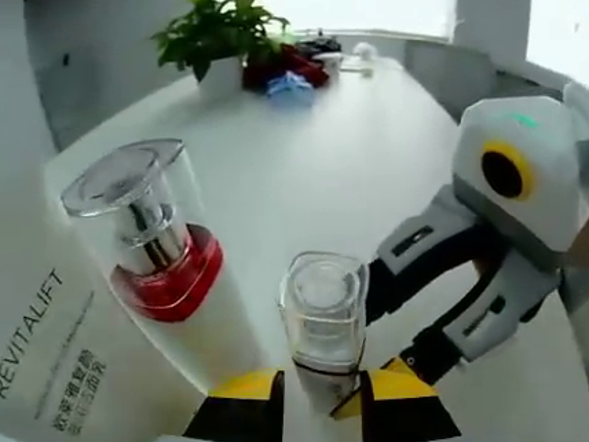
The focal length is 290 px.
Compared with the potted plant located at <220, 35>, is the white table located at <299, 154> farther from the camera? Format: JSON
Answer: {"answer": false}
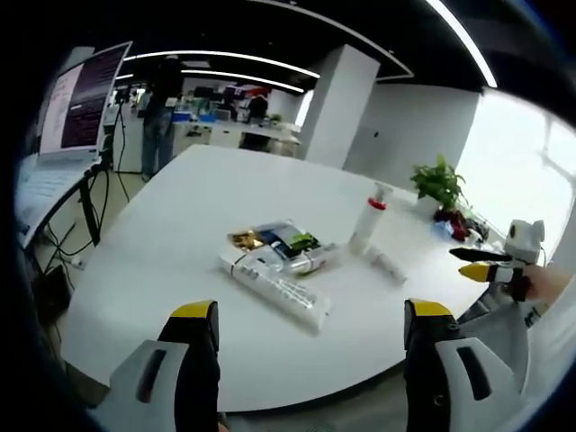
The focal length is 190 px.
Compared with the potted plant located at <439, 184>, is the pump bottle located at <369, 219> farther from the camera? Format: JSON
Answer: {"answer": false}
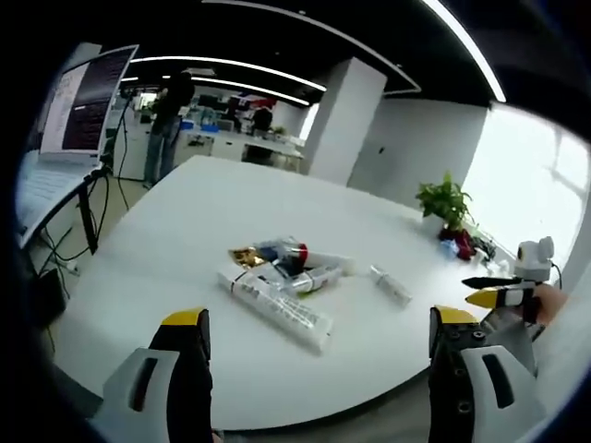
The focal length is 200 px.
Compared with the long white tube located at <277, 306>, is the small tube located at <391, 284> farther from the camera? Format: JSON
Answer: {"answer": true}
